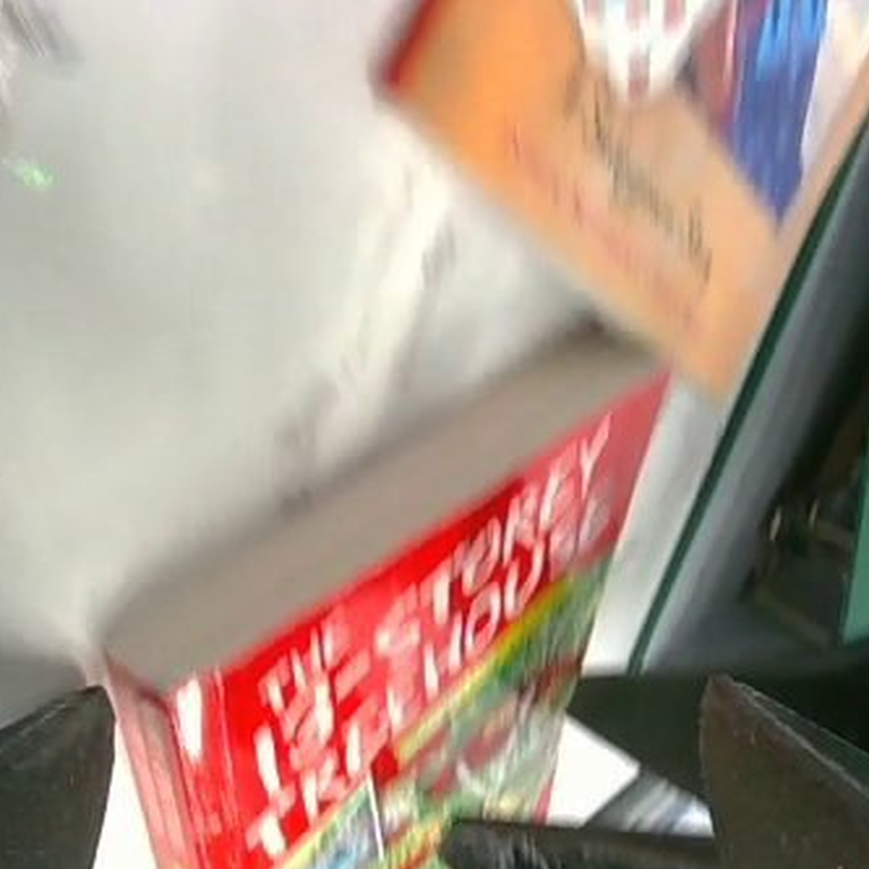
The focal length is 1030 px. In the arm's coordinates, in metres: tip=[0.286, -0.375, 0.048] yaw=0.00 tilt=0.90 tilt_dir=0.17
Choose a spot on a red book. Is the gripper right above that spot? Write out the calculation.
Red book: at (350, 685)
Going straight down, the gripper lands at: (299, 650)
Offset right in the image: about 0.011 m
Offset up in the image: about -0.018 m
Image right, in the arm's axes = (cos(yaw), sin(yaw)) = (cos(0.00), sin(0.00)) = (1.000, 0.000)
Image up, in the arm's axes = (-sin(yaw), cos(yaw)) = (0.000, 1.000)
Move = offset right * image right + offset up * image up = 0.011 * (1.000, 0.000) + (-0.018) * (0.000, 1.000) = (0.011, -0.018) m
Goal = tip + move = (0.286, -0.375) + (0.011, -0.018) = (0.297, -0.393) m
Length of the move = sqrt(0.011^2 + (-0.018)^2) = 0.021 m
Lined up (within 0.02 m)? 0.021 >= 0.02, so no
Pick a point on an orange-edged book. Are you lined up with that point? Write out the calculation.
Orange-edged book: at (664, 110)
Going straight down, the gripper lands at: (299, 650)
Offset right in the image: about 0.100 m
Offset up in the image: about 0.055 m
Image right, in the arm's axes = (cos(yaw), sin(yaw)) = (cos(0.00), sin(0.00)) = (1.000, 0.000)
Image up, in the arm's axes = (-sin(yaw), cos(yaw)) = (0.000, 1.000)
Move = offset right * image right + offset up * image up = 0.100 * (1.000, 0.000) + 0.055 * (0.000, 1.000) = (0.100, 0.055) m
Goal = tip + move = (0.286, -0.375) + (0.100, 0.055) = (0.386, -0.320) m
Length of the move = sqrt(0.100^2 + 0.055^2) = 0.114 m
Lined up (within 0.02 m)? 0.114 >= 0.02, so no
